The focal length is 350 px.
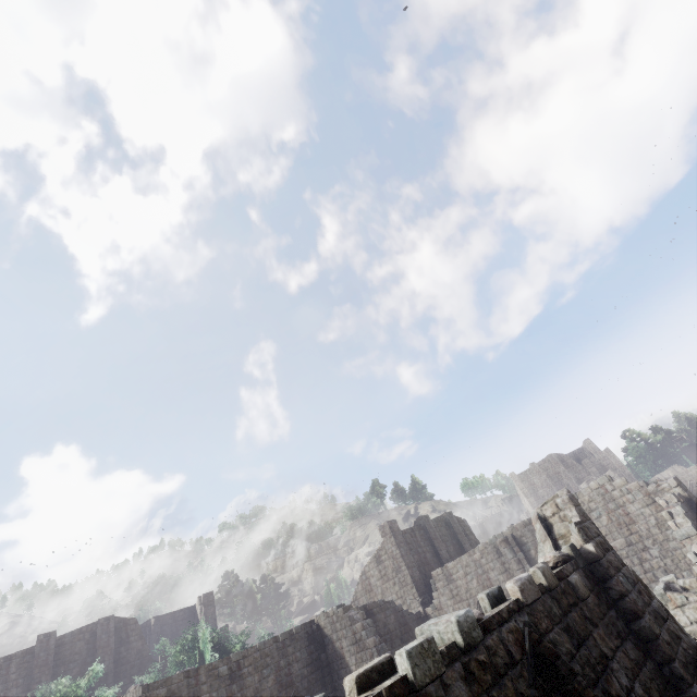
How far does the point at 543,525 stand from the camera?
946 cm

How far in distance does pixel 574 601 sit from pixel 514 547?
19349 mm

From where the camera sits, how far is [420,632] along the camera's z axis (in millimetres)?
4879

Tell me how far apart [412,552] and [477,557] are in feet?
26.2

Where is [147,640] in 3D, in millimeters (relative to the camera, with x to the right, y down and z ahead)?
(-22846, 33248, 39625)

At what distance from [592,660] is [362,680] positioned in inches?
180

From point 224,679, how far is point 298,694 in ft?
14.4

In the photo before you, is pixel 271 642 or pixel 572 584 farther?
pixel 271 642

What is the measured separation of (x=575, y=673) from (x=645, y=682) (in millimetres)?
2287

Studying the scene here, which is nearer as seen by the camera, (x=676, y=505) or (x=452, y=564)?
(x=676, y=505)

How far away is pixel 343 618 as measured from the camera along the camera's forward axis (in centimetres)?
2062

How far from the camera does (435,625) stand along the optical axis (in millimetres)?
4750

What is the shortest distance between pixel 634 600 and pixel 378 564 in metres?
28.2

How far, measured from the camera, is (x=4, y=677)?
2800 cm

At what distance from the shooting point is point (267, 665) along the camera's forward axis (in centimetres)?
1944

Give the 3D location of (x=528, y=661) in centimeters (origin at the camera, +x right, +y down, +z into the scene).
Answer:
(255, 442, 492)

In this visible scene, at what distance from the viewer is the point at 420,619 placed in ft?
88.0

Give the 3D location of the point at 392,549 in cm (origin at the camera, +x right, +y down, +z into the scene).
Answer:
(384, 1751, 3038)

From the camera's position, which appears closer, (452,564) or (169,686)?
(169,686)

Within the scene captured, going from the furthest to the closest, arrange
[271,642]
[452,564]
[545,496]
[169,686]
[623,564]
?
[545,496] > [452,564] > [271,642] > [169,686] > [623,564]

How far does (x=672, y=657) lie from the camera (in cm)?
670

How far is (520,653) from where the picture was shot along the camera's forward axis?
16.3 feet

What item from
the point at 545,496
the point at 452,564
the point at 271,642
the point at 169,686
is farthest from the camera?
the point at 545,496
